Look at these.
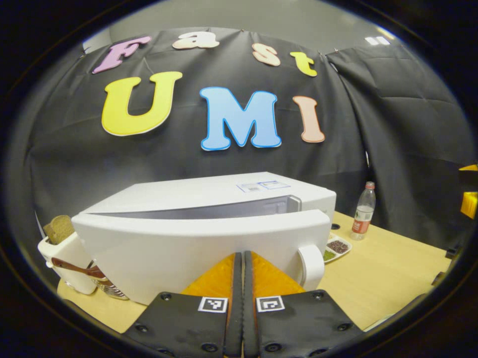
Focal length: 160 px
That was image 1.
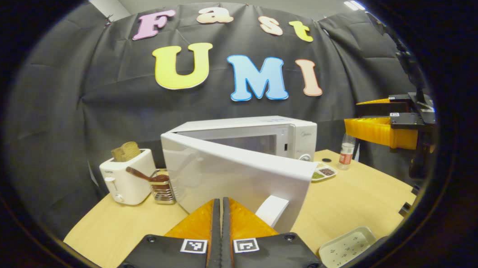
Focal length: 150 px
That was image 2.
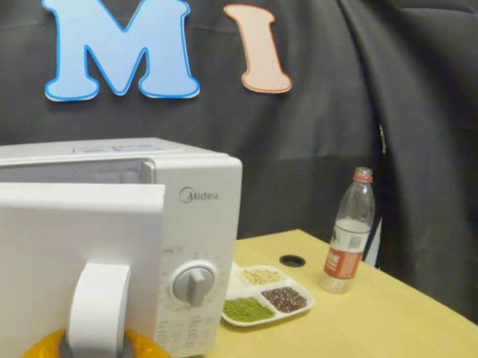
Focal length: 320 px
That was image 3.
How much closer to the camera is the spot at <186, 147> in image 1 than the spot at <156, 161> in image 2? 11.9 centimetres
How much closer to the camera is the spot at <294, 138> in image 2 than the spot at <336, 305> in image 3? 9.8 centimetres
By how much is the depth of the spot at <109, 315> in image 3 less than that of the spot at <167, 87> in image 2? 56.3 centimetres
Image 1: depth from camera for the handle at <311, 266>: 12.5 centimetres
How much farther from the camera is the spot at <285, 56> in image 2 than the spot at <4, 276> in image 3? 71.9 centimetres
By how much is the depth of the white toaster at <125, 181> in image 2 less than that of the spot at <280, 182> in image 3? 54.7 centimetres
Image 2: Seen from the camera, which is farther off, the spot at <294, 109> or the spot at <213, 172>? the spot at <294, 109>
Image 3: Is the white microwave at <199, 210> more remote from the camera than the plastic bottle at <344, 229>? no
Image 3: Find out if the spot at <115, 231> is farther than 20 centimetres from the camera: no
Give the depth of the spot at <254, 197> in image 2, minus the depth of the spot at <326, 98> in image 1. -66.1 centimetres
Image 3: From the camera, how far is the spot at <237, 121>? 80.0 centimetres
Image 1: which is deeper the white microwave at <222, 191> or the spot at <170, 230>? the white microwave at <222, 191>
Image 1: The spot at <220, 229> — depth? 14.2 centimetres
